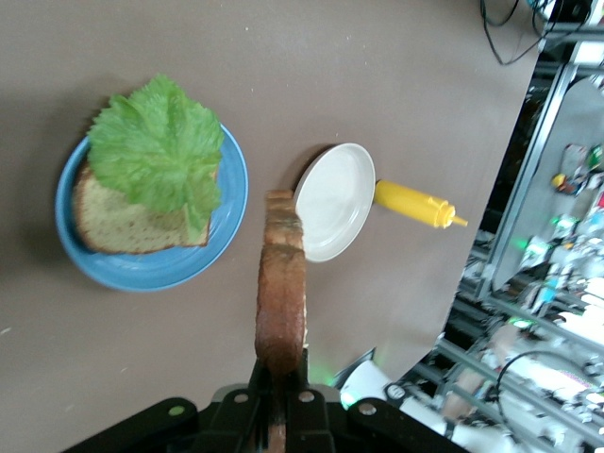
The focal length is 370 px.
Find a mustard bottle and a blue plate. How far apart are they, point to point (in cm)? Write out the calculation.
Mustard bottle: pixel (430, 209), depth ≈ 65.5 cm
Blue plate: pixel (162, 269), depth ≈ 41.9 cm
Offset in the image plane ≈ 39.7 cm
Depth offset = 65.5 − 41.9 = 23.6 cm
Total distance = √(offset in the image plane² + depth offset²) = √(39.7² + 23.6²) = 46.2 cm
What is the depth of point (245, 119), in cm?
44.8
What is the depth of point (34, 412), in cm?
38.2
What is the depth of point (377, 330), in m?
1.042
